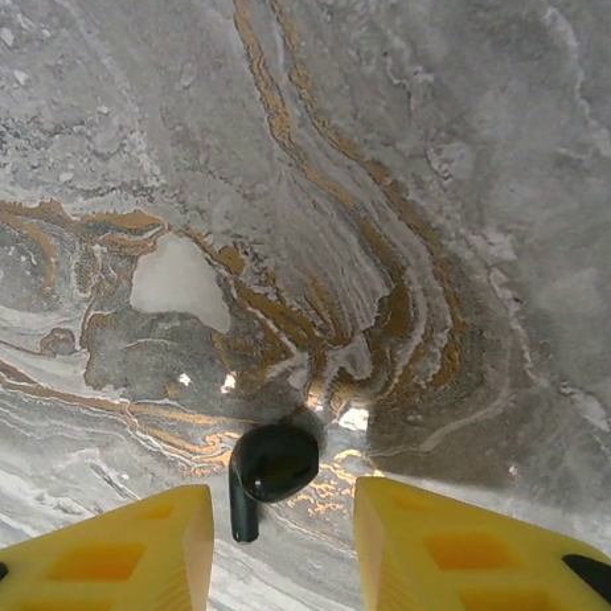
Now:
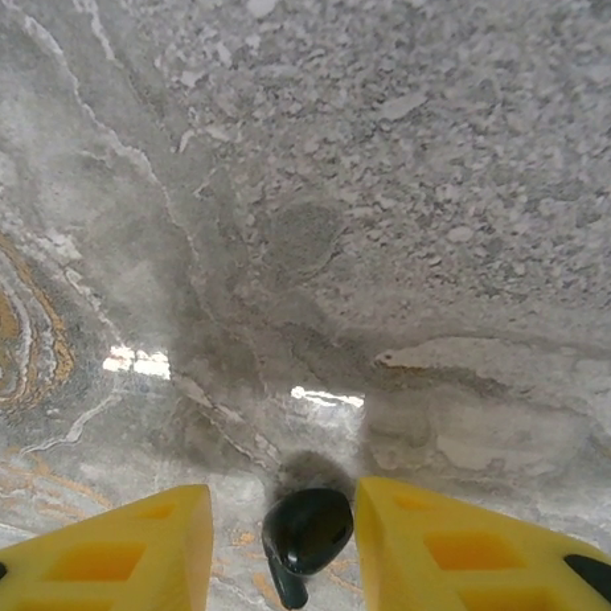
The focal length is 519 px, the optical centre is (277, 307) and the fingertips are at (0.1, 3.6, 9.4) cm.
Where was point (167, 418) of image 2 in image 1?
[548, 438]
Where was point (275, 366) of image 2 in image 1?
out of view
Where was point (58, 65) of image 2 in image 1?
[567, 58]
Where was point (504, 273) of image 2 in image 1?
out of view
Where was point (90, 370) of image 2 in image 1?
[477, 378]
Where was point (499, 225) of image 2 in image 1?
out of view
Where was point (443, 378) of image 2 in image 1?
out of view
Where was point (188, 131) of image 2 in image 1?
out of view
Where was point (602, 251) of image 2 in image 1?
out of view
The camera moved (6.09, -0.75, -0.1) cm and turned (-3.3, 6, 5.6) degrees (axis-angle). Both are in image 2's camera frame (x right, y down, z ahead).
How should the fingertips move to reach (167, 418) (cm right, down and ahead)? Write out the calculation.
Match in image 1: (548, 438)
Lens distortion: small
Without the rotation = (548, 438) rotated by (3.3, -6, -5.6) degrees = (489, 378)
Disparity in x = 489 - 167 = 322 px
Pixels from centre = 489 - 277 = 212 px
Depth = (focal length × move right - pixels from centre × move ahead) / disparity = (519 × 6.09 - 212 × (-0.1)) / 322 = (3160.71 - (-21.2)) / 322 = 3181.91 / 322 = 9.9 cm
Right of the camera = (x - centre x) × depth / focal length = (167 - 277) × 9.9 / 519 = -2.1 cm
Down from the camera = (y - centre y) × depth / focal length = (418 - 307) × 9.9 / 519 = 2.1 cm
From the fingertips = (right, down, depth) - fingertips = (-2.1, 2.1, 9.9) - (0.1, 3.6, 9.4) = (-2.2, -1.5, 0.5) cm
Between the fingers? maybe
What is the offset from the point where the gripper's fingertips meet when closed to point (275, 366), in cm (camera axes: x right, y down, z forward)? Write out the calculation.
Match in image 1: out of view, so can't triangulate
Depth ≈ 9.0 cm
Right of the camera = (x - centre x) × depth / focal length = (275 - 277) × 9.0 / 519 = 0.0 cm
Down from the camera = (y - centre y) × depth / focal length = (366 - 307) × 9.0 / 519 = 1.0 cm
From the fingertips = (right, down, depth) - fingertips = (0.0, 1.0, 9.0) - (0.1, 3.6, 9.4) = (-0.1, -2.6, -0.4) cm
Between the fingers? no
